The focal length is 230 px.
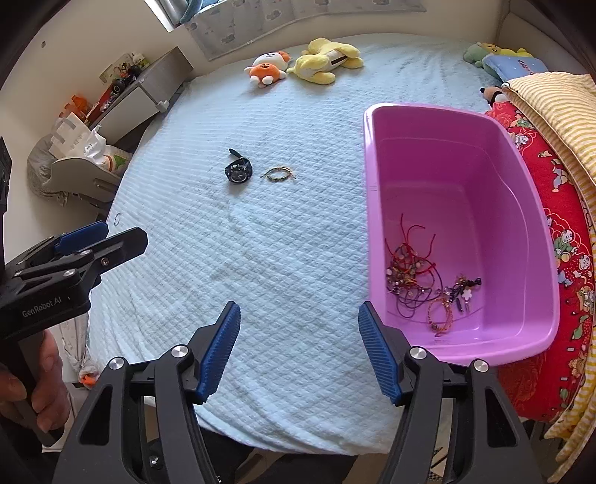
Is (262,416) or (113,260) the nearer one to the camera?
(113,260)

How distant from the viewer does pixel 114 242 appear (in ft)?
0.350

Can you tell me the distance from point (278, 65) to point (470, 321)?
0.964 metres

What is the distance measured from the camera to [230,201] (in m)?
0.522

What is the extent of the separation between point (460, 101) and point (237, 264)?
2.597 feet

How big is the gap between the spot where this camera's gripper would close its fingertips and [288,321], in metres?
0.286

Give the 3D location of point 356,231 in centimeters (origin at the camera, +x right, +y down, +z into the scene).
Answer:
(10.6, -4.3, 41.8)

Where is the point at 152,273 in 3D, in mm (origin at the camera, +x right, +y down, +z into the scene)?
(-401, 53, 531)

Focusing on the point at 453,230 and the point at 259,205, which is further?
the point at 259,205

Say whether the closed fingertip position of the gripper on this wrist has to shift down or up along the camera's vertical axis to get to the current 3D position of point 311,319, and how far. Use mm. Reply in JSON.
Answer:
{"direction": "down", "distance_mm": 78}

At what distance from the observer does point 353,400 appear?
1.066 feet

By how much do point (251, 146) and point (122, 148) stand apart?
97.4 centimetres

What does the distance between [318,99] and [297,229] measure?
1.434ft

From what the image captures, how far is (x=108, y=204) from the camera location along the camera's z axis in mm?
969

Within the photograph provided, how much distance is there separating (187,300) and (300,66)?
0.775 meters

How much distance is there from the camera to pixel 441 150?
0.324m

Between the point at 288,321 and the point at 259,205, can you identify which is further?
the point at 259,205

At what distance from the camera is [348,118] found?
0.519 meters

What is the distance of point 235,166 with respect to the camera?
19.87 inches

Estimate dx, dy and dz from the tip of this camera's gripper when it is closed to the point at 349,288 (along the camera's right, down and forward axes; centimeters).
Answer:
(8.6, 2.3, 26.3)

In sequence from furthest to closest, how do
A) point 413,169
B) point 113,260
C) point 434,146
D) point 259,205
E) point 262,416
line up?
1. point 259,205
2. point 413,169
3. point 262,416
4. point 434,146
5. point 113,260

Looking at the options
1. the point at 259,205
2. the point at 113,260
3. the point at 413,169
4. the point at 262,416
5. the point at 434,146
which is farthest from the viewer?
the point at 259,205

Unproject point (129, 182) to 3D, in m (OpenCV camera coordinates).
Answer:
(-0.708, -0.299, 0.725)

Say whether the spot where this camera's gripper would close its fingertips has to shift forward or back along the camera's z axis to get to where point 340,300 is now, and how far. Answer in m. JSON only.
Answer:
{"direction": "forward", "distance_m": 0.260}

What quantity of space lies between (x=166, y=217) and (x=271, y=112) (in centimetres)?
45.0

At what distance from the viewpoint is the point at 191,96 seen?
83.8 centimetres

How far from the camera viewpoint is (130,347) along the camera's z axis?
477 millimetres
